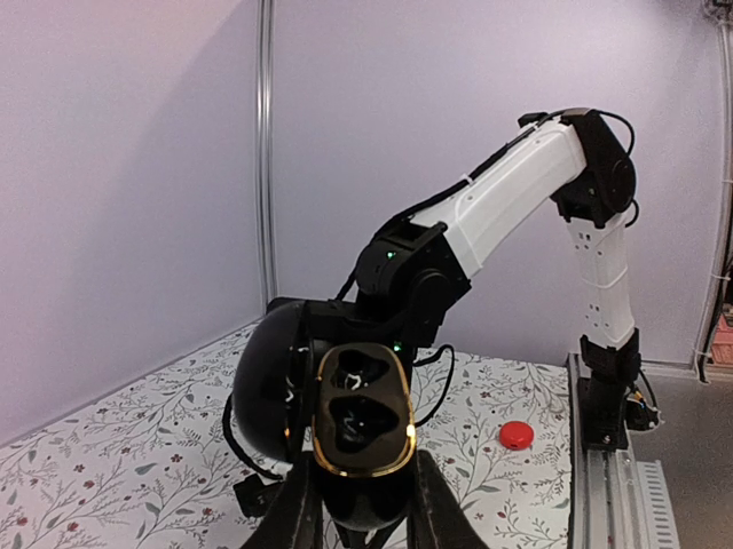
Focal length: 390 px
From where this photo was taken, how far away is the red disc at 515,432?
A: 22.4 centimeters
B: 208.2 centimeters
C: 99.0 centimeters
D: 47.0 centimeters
D

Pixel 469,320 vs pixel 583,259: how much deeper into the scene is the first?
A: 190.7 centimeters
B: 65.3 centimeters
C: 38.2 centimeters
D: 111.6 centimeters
C

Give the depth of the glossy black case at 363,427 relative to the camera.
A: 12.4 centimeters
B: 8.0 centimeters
B

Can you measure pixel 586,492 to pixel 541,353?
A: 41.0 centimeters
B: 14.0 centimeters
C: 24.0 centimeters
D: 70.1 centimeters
A

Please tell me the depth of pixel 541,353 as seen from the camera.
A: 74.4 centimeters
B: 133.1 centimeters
A

